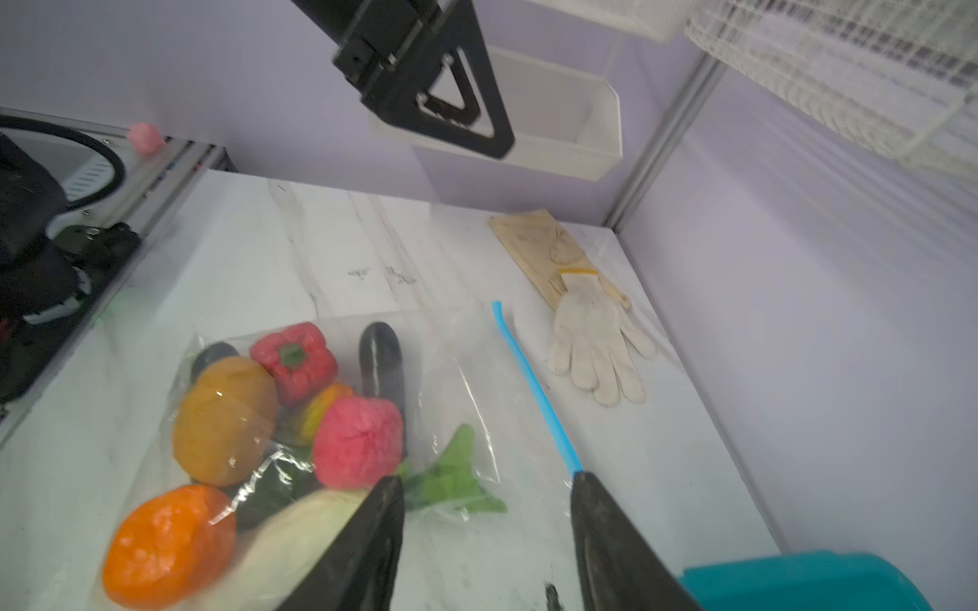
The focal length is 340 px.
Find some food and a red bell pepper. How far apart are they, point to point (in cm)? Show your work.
Food: pixel (171, 548), depth ≈ 19.0 cm
Red bell pepper: pixel (290, 353), depth ≈ 29.0 cm
Gap across the image ≈ 8.7 cm
Depth gap = 29.0 - 19.0 = 10.0 cm
Distance = √(gap across the image² + depth gap²) = √(8.7² + 10.0²) = 13.3 cm
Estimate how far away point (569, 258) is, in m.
0.583
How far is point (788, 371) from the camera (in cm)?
39.9
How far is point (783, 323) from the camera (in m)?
0.411
